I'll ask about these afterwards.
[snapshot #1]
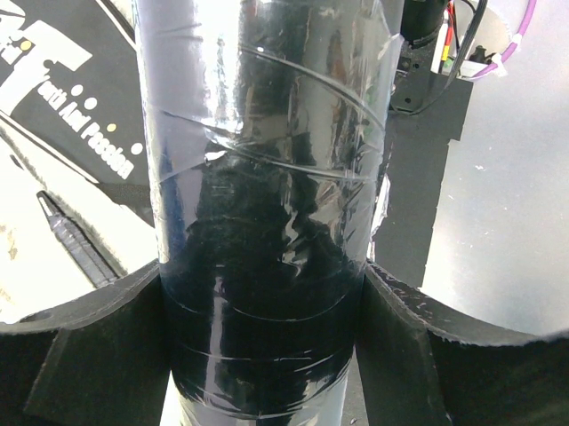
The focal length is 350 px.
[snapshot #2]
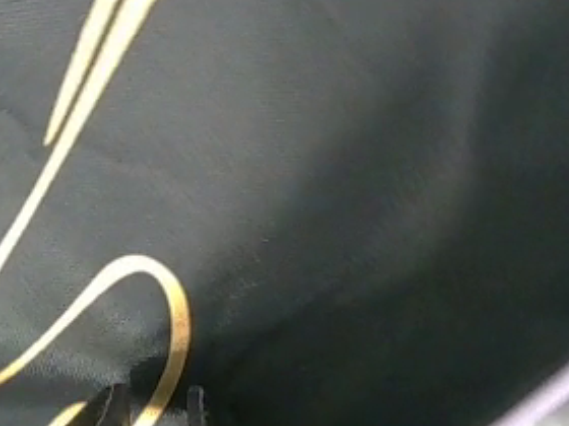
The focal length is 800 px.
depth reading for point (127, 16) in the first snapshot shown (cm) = 39.7
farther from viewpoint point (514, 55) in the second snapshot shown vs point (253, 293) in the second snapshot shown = point (253, 293) in the second snapshot shown
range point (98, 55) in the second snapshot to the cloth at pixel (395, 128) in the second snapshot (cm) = 4.8
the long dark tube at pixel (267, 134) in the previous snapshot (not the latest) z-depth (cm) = 7.8
